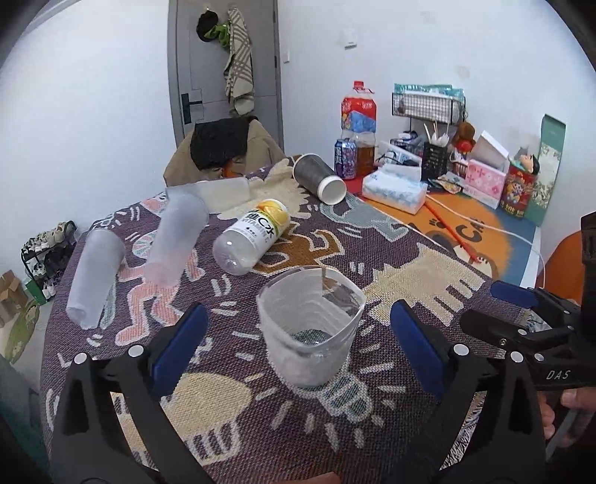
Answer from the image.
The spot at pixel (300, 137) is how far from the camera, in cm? Roughly 165.0 cm from the viewpoint.
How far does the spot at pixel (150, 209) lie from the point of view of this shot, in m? Somewhere near 0.459 m.
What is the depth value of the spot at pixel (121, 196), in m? 1.354 m or so.
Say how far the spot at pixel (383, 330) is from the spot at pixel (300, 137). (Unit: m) approx 1.676 m
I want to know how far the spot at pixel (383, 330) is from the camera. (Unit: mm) Close to 229 mm.
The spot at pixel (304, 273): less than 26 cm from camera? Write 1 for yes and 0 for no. 1
